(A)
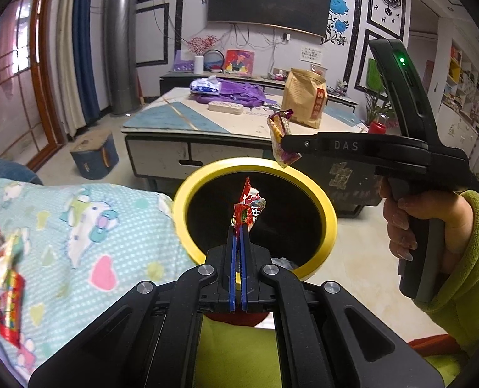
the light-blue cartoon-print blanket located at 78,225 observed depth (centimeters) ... 17.0
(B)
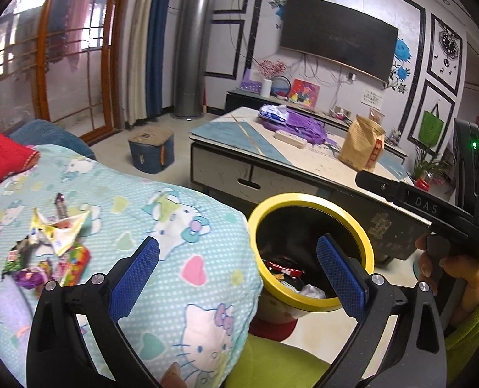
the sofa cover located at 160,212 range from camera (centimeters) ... 25.7
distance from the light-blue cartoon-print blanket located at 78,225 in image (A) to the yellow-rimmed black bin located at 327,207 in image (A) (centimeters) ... 37.9
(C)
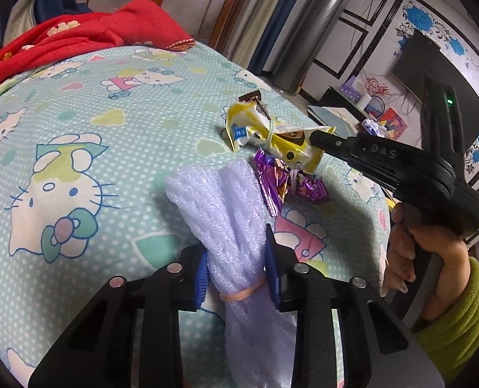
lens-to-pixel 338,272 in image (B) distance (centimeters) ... 8.0
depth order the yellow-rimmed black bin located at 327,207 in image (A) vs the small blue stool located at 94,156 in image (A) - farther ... small blue stool
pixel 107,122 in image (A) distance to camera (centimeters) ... 168.8
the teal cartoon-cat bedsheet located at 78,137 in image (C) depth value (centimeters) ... 12.0
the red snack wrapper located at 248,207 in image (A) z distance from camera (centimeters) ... 12.8
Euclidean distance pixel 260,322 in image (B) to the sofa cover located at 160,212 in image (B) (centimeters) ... 38.6
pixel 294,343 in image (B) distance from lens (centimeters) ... 54.1
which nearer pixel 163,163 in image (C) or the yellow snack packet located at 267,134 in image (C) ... pixel 163,163 in image (C)
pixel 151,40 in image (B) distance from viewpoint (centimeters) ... 131.6
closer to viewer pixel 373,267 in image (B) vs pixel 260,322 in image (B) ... pixel 373,267 in image (B)
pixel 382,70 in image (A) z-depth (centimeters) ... 8.8
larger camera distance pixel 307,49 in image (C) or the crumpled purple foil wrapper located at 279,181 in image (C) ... pixel 307,49 in image (C)
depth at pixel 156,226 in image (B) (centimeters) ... 24.0
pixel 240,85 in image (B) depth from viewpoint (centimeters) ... 198.7
